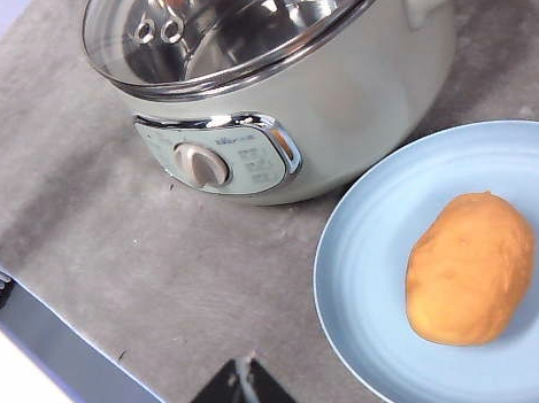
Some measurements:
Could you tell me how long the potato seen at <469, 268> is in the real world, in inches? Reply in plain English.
The estimated length of the potato seen at <469, 268> is 3.4 inches.

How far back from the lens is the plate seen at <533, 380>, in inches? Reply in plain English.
From the lens, the plate seen at <533, 380> is about 11.1 inches away.

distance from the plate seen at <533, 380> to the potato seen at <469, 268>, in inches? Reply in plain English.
The real-world distance between the plate seen at <533, 380> and the potato seen at <469, 268> is approximately 2.9 inches.

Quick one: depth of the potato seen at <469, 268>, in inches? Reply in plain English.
The camera's distance to the potato seen at <469, 268> comes out to 10.6 inches.

